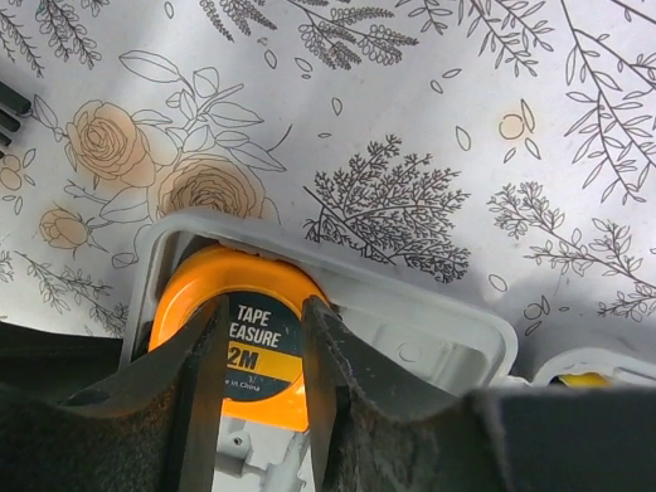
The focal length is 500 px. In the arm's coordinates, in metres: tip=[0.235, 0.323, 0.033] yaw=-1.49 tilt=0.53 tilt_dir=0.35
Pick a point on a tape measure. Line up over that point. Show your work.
Tape measure: at (266, 290)
Where the gripper would land: (264, 305)
Error right in the picture: about 0.000 m
Error up in the picture: about 0.006 m
Picture right, in the arm's axes = (cos(yaw), sin(yaw)) = (cos(-1.49), sin(-1.49)) = (0.081, -0.997)
Picture up, in the arm's axes = (-sin(yaw), cos(yaw)) = (0.997, 0.081)
Move = error right * picture right + error up * picture up = 0.000 * (0.081, -0.997) + 0.006 * (0.997, 0.081) = (0.006, 0.000) m
New position = tip + move = (0.235, 0.323) + (0.006, 0.000) = (0.241, 0.323) m
Length of the move = sqrt(0.006^2 + 0.000^2) = 0.006 m
Lined up to begin with (within 0.02 m)? 0.006 < 0.02, so yes
